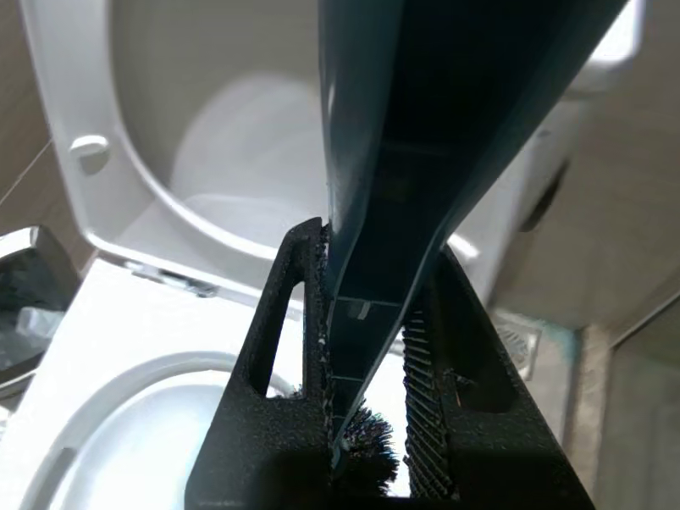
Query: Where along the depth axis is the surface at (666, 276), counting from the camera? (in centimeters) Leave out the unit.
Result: 79.8
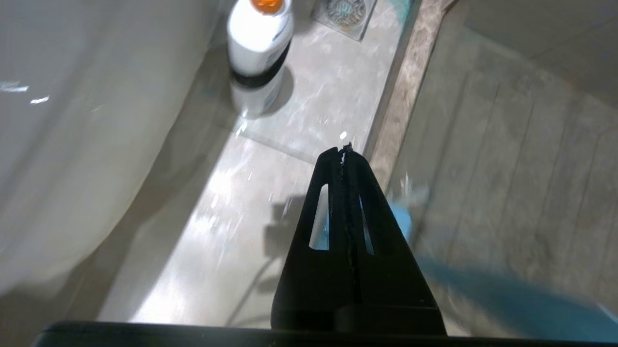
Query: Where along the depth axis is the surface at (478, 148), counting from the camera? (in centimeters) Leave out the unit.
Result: 55.4
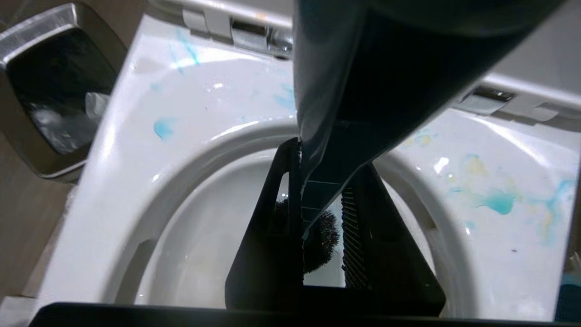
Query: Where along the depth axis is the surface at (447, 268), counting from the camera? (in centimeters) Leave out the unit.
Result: 25.9
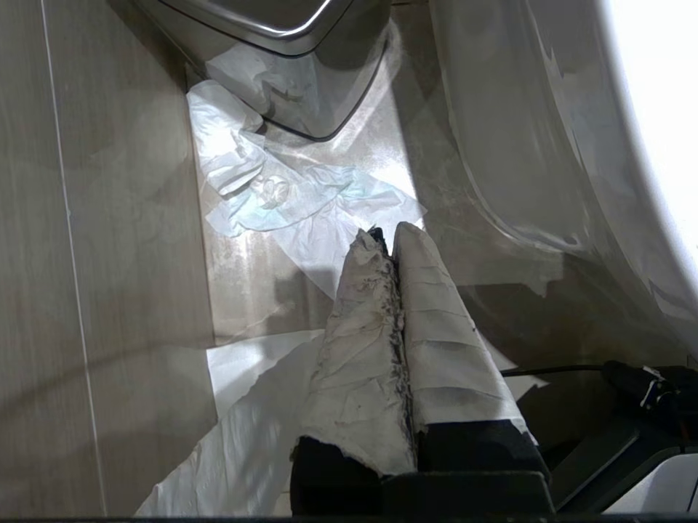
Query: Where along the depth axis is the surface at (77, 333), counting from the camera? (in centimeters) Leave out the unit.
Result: 35.4
